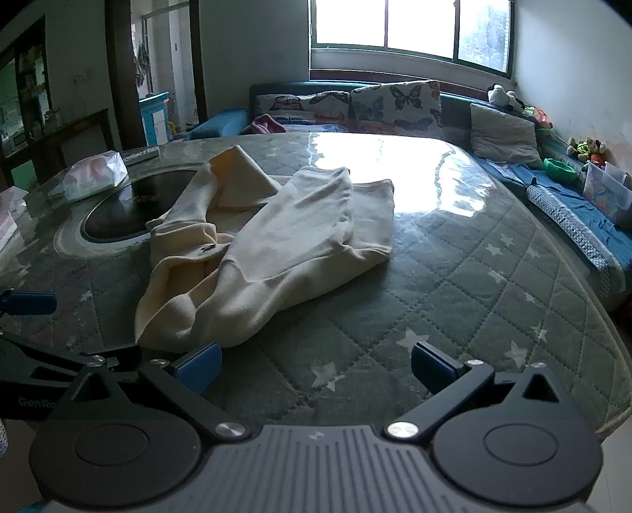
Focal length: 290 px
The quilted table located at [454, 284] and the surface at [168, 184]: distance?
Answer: 17.9 inches.
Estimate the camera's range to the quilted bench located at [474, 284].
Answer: 9.6 inches.
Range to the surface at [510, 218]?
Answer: 13.4 inches.
